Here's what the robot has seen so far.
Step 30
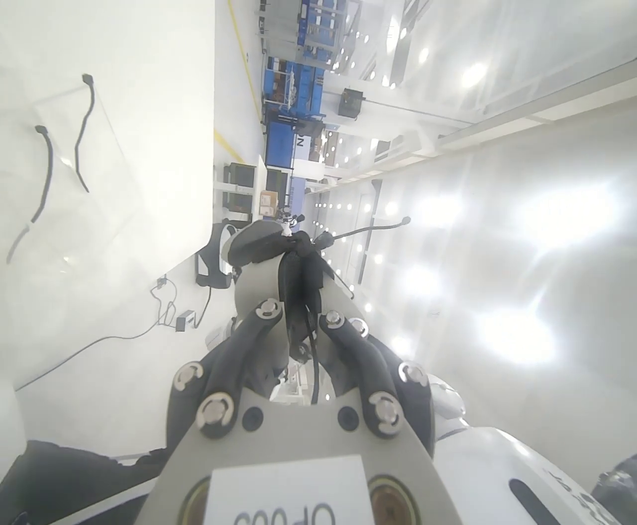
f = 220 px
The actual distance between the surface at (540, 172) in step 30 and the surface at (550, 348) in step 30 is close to 2.67 m.
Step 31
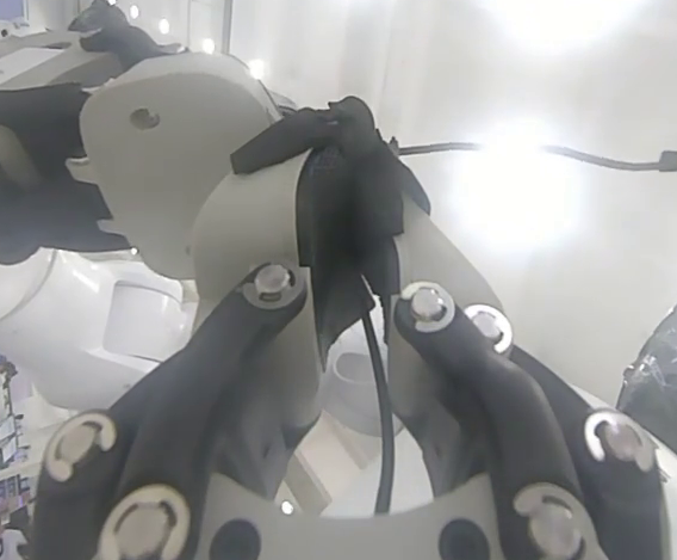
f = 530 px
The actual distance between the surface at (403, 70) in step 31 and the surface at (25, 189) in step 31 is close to 5.16 m.
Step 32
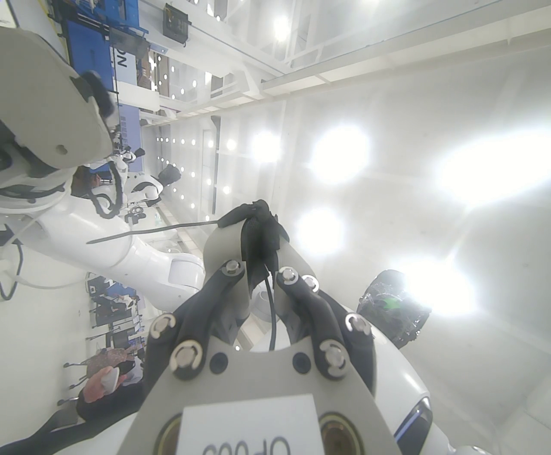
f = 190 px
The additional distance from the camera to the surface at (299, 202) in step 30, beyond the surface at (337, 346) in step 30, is 6.52 m.
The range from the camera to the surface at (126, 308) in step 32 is 4.09 m.
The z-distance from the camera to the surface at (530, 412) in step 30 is 3.25 m.
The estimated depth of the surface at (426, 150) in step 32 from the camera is 3.26 m.
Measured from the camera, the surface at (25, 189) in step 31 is 0.14 m away.
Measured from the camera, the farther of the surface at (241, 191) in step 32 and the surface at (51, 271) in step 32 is the surface at (241, 191) in step 32.
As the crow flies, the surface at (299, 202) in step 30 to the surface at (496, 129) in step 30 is 4.52 m.
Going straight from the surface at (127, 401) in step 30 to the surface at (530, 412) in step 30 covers 4.97 m.
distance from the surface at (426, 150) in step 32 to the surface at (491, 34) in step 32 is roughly 1.49 m
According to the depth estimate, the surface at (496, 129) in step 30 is 3.98 m from the camera.
